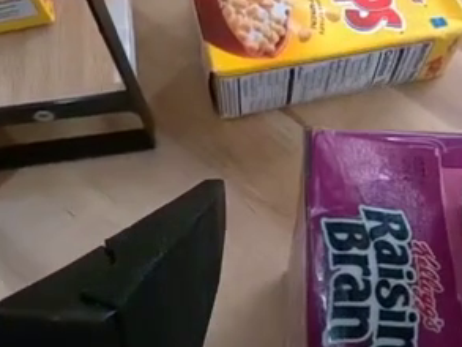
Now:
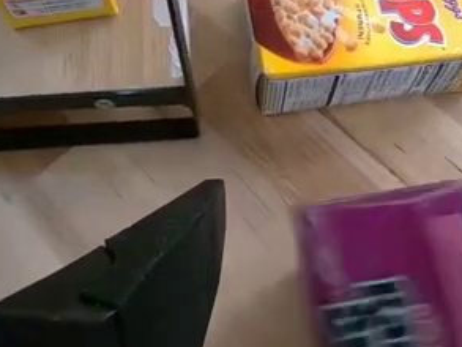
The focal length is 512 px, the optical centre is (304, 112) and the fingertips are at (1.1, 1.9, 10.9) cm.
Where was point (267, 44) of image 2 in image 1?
[215, 42]
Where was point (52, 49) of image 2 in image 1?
out of view
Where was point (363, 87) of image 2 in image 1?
[322, 80]
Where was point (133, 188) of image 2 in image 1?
[88, 207]
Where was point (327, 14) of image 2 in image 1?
[277, 7]
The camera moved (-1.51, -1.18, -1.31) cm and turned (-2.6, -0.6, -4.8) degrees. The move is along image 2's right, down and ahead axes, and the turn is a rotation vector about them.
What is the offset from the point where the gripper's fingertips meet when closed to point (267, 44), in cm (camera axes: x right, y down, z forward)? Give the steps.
In image 1: (215, 42)
Lens distortion: small
Corrected for the turn = (215, 42) rotated by (2.6, 0.6, 4.8) degrees = (227, 11)
Disparity in x = 227 - 267 = -40 px
Pixels from centre = 227 - 304 = -77 px
Depth = (focal length × move right - pixels from centre × move ahead) / disparity = (512 × (-1.51) - (-77) × (-1.31)) / (-40) = (-773.12 - 100.87) / (-40) = -873.99 / (-40) = 21.8 cm
Right of the camera = (x - centre x) × depth / focal length = (267 - 304) × 21.8 / 512 = -1.6 cm
Down from the camera = (y - centre y) × depth / focal length = (44 - 112) × 21.8 / 512 = -2.9 cm
From the fingertips = (right, down, depth) - fingertips = (-1.6, -2.9, 21.8) - (1.1, 1.9, 10.9) = (-2.7, -4.8, 10.9) cm
Between the fingers? no
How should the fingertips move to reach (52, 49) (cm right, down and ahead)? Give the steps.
In image 1: out of view, so can't triangulate
Estimated depth ≈ 20.8 cm
Right of the camera = (x - centre x) × depth / focal length = (52 - 304) × 20.8 / 512 = -10.2 cm
Down from the camera = (y - centre y) × depth / focal length = (49 - 112) × 20.8 / 512 = -2.6 cm
From the fingertips = (right, down, depth) - fingertips = (-10.2, -2.6, 20.8) - (1.1, 1.9, 10.9) = (-11.3, -4.5, 9.9) cm
Between the fingers? no
